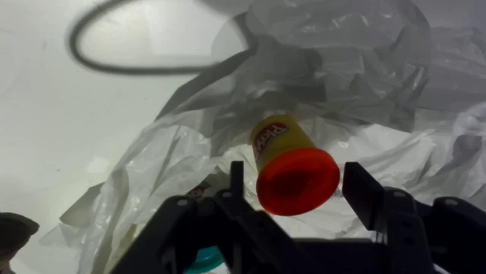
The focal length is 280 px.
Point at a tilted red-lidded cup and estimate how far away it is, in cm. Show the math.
Location: (297, 183)
Edges: (289, 116), (302, 213)
Span in pixels = √((302 - 289)² + (213 - 116)²) = 98 px
Real span ≈ 6.6 cm
Depth = focal length × real span / span in pixels = 280 × 6.6 / 98 = 18.9 cm
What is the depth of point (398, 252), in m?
0.08
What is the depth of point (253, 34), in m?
0.17
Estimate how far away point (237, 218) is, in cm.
9.9
